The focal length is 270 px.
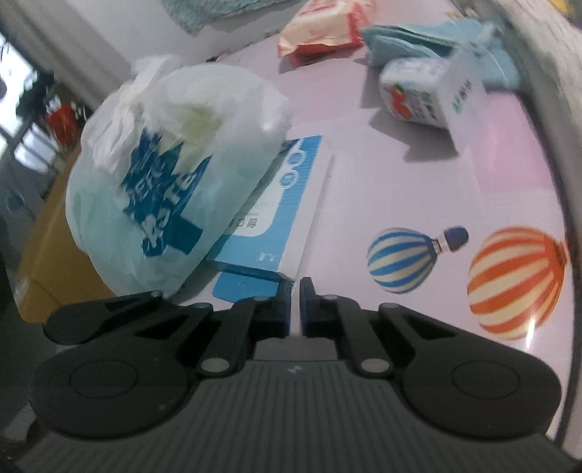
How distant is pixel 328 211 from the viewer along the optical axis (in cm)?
19.5

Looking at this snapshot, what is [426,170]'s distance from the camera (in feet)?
0.56

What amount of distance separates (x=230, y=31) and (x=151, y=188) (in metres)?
1.93

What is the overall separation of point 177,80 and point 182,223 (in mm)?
102

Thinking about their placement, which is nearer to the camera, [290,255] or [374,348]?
[374,348]

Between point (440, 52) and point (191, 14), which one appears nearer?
point (440, 52)

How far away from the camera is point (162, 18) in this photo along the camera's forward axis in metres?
1.31

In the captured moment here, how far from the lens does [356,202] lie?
0.614 ft

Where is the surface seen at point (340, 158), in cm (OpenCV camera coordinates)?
(3.5, -5.2, 21.3)

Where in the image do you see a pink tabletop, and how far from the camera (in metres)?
(418, 188), 0.168 metres

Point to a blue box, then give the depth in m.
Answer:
[269,218], 0.183 m

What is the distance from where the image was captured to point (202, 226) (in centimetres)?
17.5

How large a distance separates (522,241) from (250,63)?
48.9cm

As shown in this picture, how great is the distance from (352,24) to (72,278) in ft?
1.40

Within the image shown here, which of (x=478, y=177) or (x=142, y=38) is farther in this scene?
(x=142, y=38)

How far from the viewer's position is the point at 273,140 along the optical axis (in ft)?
0.59

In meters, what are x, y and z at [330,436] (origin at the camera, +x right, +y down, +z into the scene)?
(0.006, 0.039, 0.038)

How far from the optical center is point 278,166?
204mm

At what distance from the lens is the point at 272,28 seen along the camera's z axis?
1.49 m
